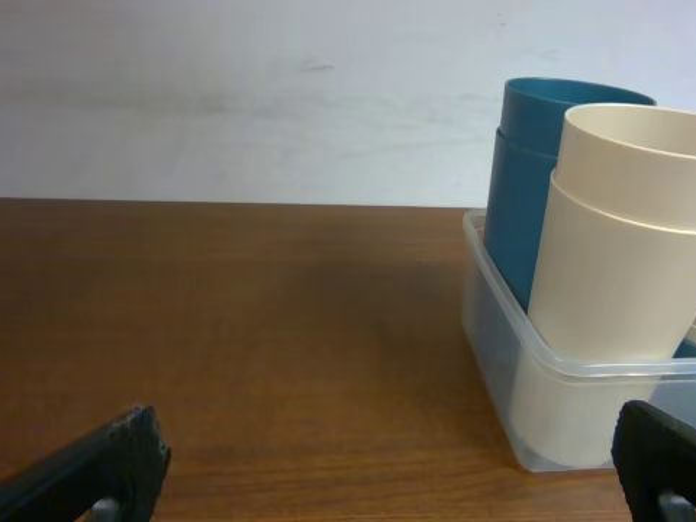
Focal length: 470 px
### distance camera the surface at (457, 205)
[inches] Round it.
Around 25 in.

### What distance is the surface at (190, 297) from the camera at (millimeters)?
It's 433 mm away.

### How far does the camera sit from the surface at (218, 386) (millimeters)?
Approximately 340 mm.

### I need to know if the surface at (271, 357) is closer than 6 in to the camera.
no

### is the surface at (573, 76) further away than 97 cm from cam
no

